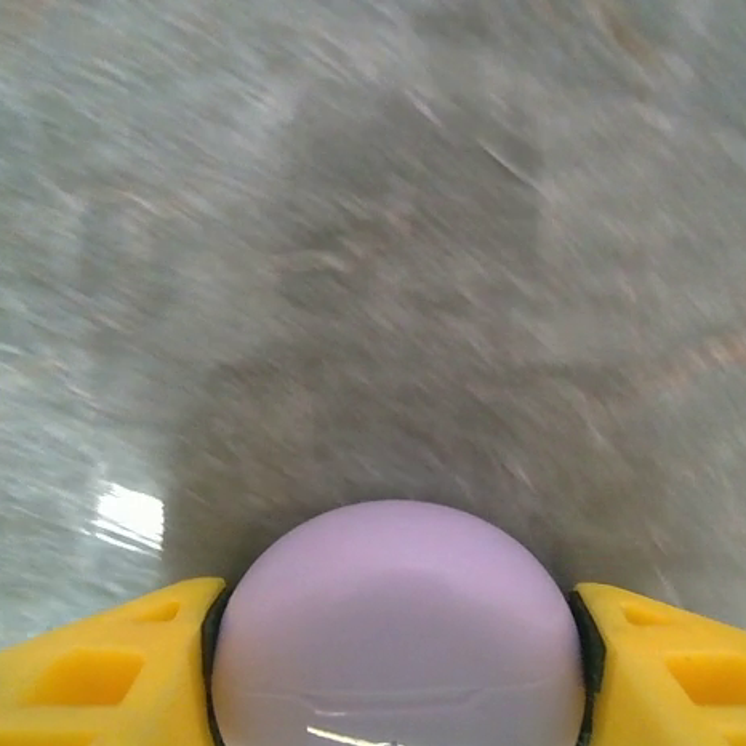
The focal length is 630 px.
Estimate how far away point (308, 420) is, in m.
0.086
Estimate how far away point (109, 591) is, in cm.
9.5
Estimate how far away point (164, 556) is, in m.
0.093
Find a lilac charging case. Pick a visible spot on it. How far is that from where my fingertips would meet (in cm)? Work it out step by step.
Where the fingertips would meet: pixel (407, 614), depth ~ 9.3 cm
Lilac charging case: pixel (396, 631), depth ~ 7.5 cm
Forward = object depth - fingertip depth = 7.5 - 9.3 = -1.8 cm
Right of the fingertips ~ -0.1 cm
Down from the fingertips ~ -0.5 cm
Distance = sqrt(forward**2 + right**2 + down**2) = sqrt((-1.8)**2 + (-0.1)**2 + (-0.5)**2) = 1.9 cm
